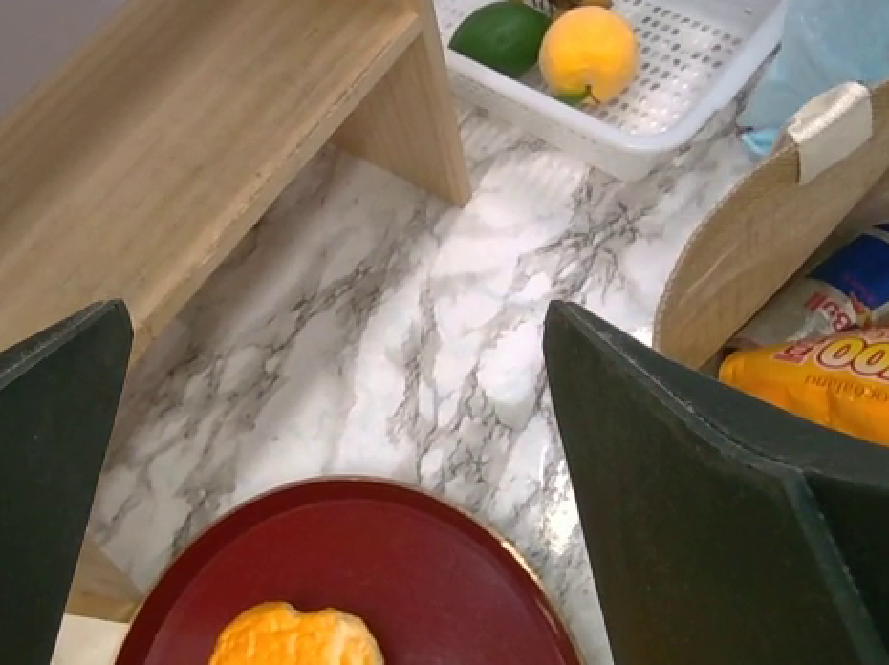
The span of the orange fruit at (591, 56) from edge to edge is 0.08 meters.
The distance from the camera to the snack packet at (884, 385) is 0.35 meters.
